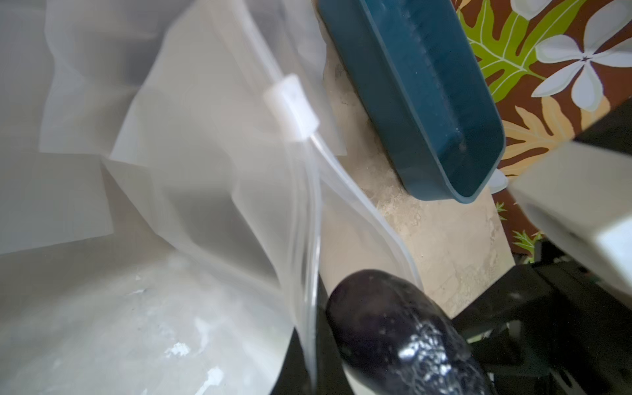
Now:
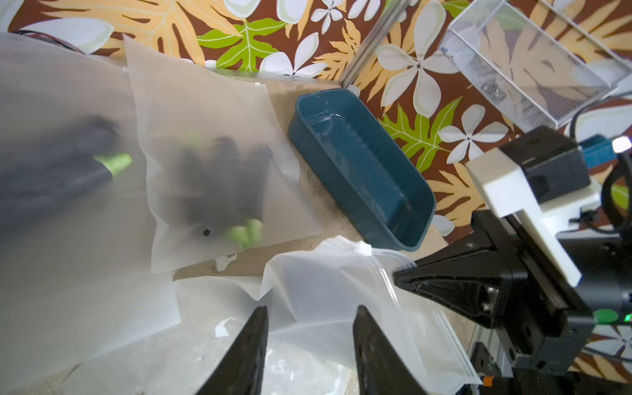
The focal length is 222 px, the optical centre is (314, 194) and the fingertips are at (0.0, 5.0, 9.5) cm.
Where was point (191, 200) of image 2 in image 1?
[134, 45]
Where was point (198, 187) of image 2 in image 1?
[147, 25]
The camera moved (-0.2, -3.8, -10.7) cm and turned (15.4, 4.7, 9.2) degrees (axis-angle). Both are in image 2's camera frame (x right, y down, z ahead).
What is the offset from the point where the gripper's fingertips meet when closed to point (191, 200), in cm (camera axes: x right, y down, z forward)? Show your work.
Match in image 1: (134, 45)
Lens distortion: small
Corrected for the turn = (134, 45) rotated by (-15.4, -4.7, -9.2) degrees = (109, 141)
Shift in x = 109 - 191 = -82 px
Pixels from centre = 109 - 314 = -205 px
Depth = (focal length * move right - pixels from centre * move ahead) / shift = (222 * (-0.2) - (-205) * (-10.7)) / (-82) = (-44.4 - 2193.5) / (-82) = -2237.9 / (-82) = 27.3 cm
Right of the camera = (x - centre x) * depth / focal length = (191 - 314) * 27.3 / 222 = -15.1 cm
Down from the camera = (y - centre y) * depth / focal length = (200 - 194) * 27.3 / 222 = 0.7 cm
Offset = (right, down, depth) - fingertips = (-15.1, 0.7, 27.3) - (0.0, 5.0, 9.5) = (-15.1, -4.3, 17.8) cm
Between the fingers? no
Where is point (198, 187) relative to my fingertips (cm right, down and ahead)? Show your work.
Match in image 1: (147, 25)
Lens distortion: small
Corrected for the turn = (147, 25) rotated by (-15.4, -4.7, -9.2) degrees = (123, 123)
Shift in x = 123 - 198 = -75 px
Pixels from centre = 123 - 314 = -191 px
Depth = (focal length * move right - pixels from centre * move ahead) / shift = (222 * (-0.2) - (-191) * (-10.7)) / (-75) = (-44.4 - 2043.7) / (-75) = -2088.1 / (-75) = 27.8 cm
Right of the camera = (x - centre x) * depth / focal length = (198 - 314) * 27.8 / 222 = -14.5 cm
Down from the camera = (y - centre y) * depth / focal length = (187 - 194) * 27.8 / 222 = -0.9 cm
Offset = (right, down, depth) - fingertips = (-14.5, -0.9, 27.8) - (0.0, 5.0, 9.5) = (-14.5, -5.9, 18.3) cm
Between the fingers? no
